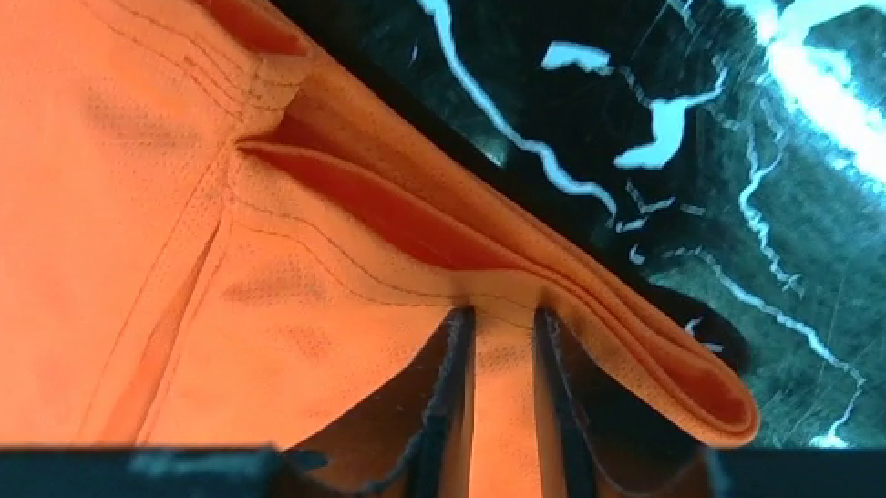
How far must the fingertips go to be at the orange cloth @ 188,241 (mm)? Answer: About 67 mm.
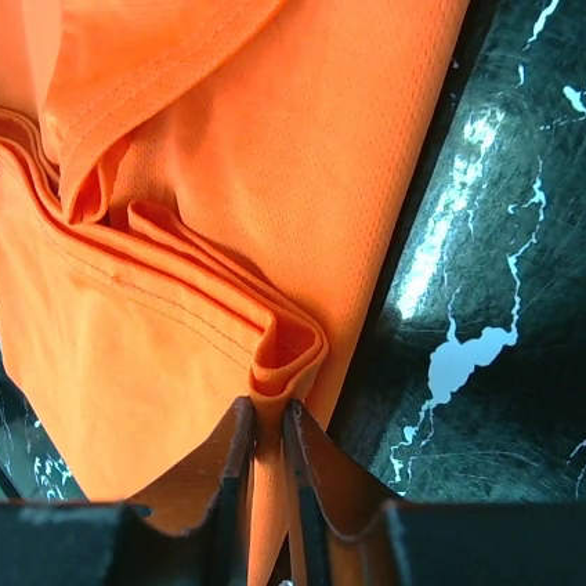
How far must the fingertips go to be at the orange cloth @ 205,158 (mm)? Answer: About 78 mm.
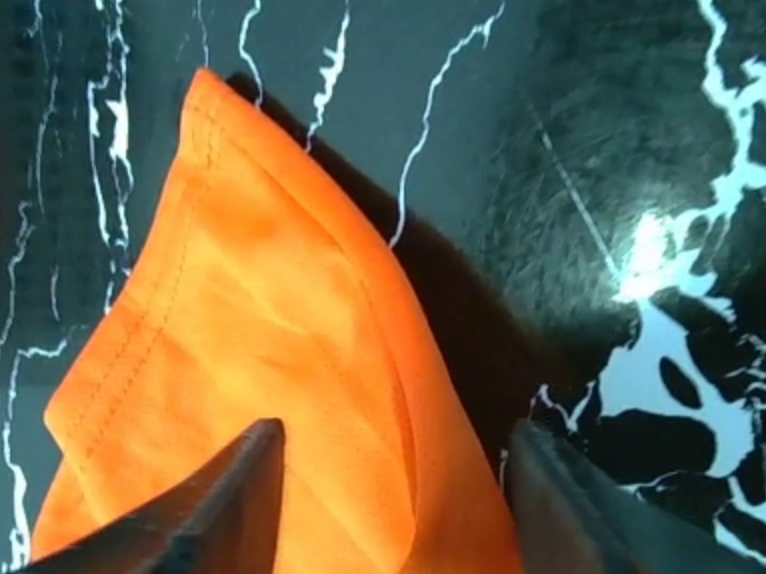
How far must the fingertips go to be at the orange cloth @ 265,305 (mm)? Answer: About 50 mm.
